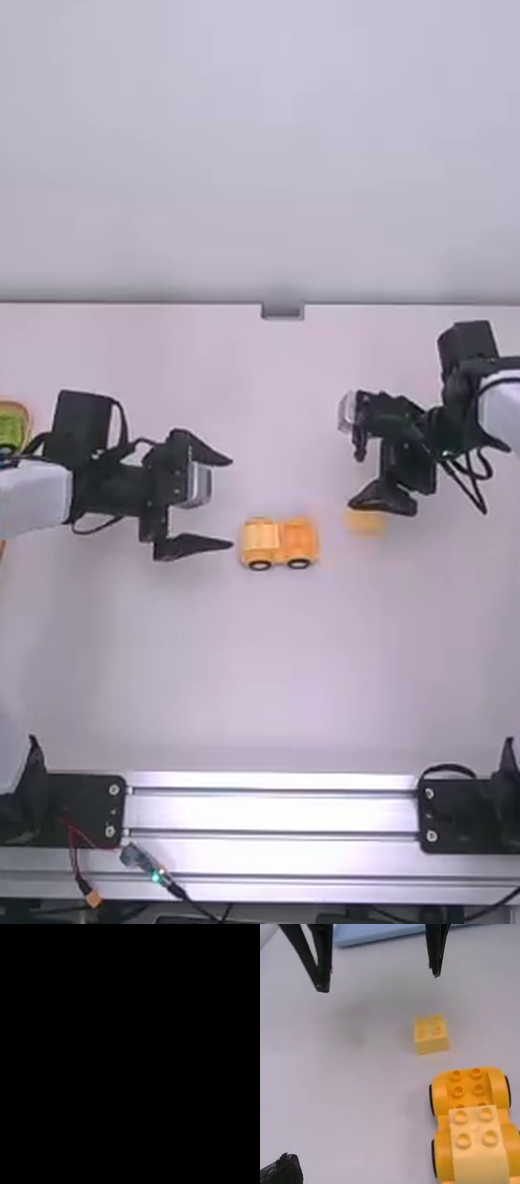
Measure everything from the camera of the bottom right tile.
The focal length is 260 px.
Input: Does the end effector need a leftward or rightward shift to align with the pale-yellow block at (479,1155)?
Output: right
